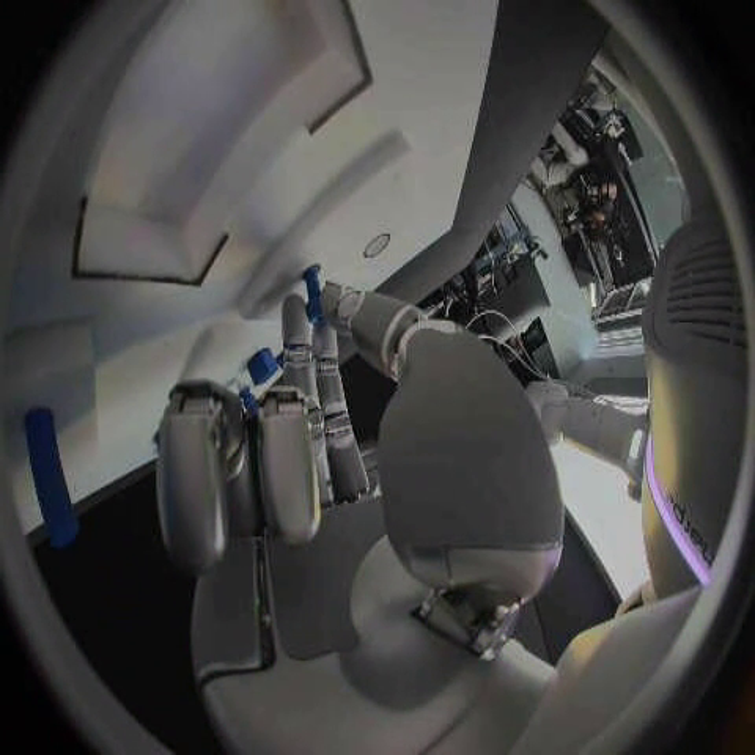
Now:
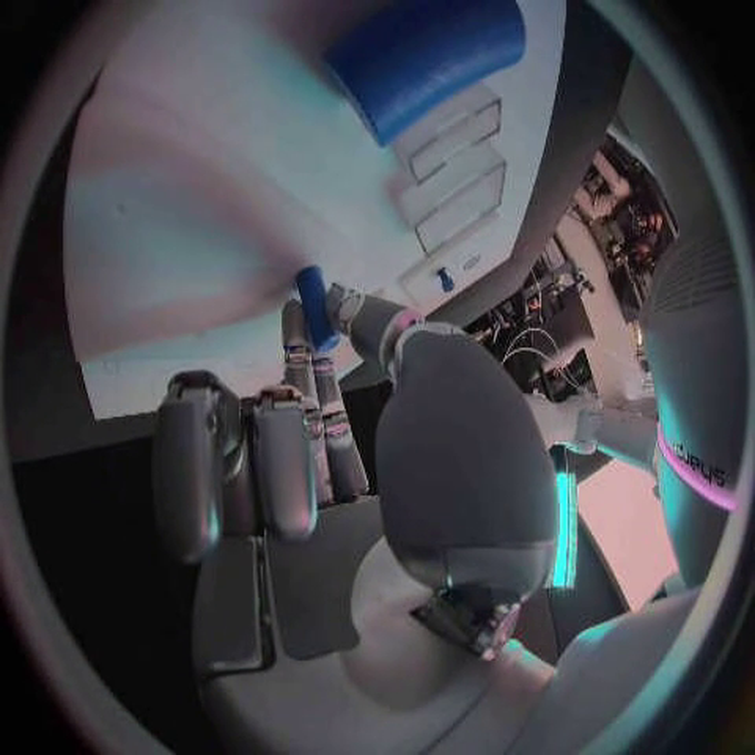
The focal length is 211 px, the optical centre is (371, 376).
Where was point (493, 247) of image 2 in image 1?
[418, 215]
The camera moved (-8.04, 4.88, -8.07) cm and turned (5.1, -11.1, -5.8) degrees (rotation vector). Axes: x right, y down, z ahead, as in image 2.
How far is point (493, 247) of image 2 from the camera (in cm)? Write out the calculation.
Match in image 1: (418, 215)
Lens distortion: too large to triangulate
Depth by eye ≈ 22.4 cm
